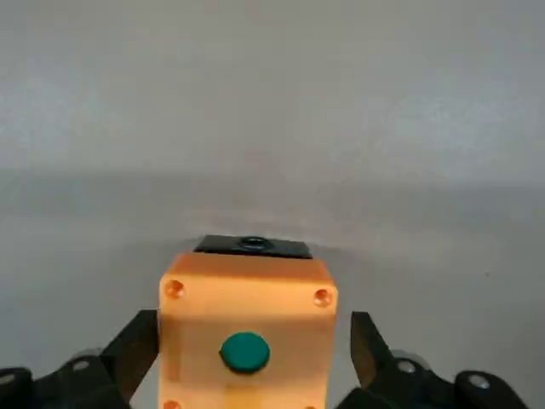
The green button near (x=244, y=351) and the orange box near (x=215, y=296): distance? 1.0in
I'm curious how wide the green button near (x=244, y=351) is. 0.8in
